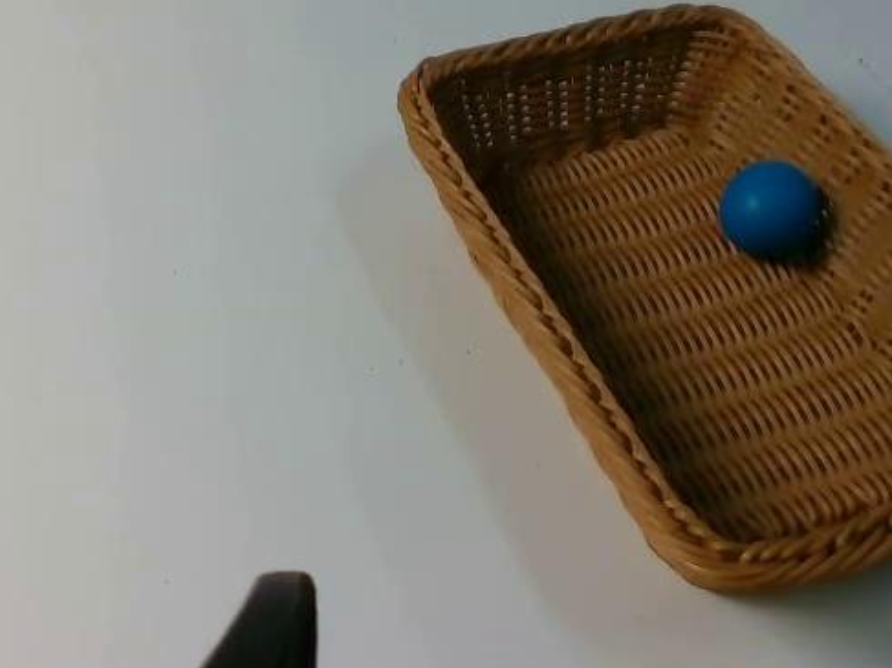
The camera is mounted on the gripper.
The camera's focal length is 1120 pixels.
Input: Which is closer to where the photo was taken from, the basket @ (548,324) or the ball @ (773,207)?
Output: The basket.
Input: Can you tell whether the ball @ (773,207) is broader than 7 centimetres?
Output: No.
